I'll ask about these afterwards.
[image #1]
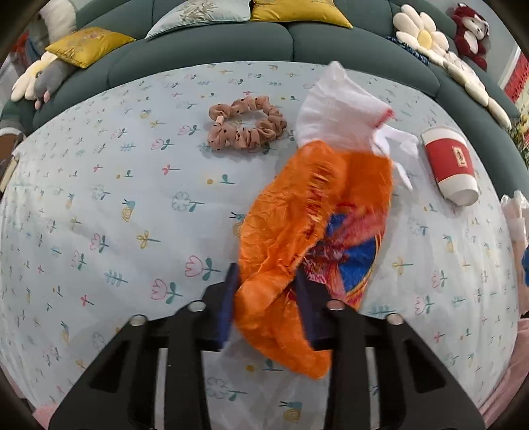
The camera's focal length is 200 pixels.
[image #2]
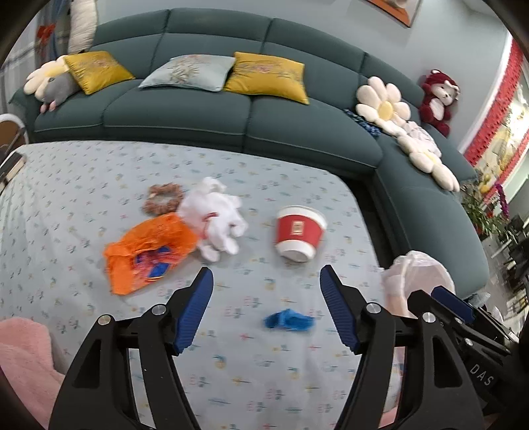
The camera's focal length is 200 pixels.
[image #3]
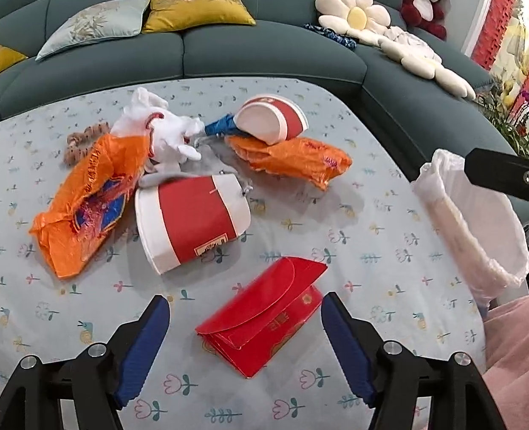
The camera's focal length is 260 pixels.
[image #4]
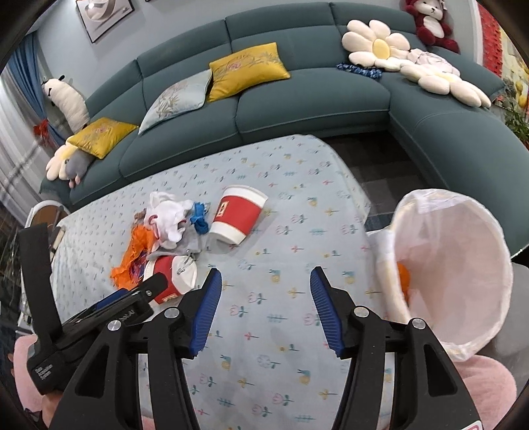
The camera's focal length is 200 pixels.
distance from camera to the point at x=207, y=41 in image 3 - 72.7 cm
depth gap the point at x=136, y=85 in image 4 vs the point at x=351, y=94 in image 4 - 37.8 cm
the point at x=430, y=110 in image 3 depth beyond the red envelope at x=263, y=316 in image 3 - 51.6 cm
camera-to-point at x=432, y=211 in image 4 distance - 24.6 cm
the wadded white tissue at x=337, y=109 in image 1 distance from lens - 12.1 cm
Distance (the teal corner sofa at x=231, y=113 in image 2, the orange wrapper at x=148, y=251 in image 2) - 70.1 cm
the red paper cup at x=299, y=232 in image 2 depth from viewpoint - 31.7 cm
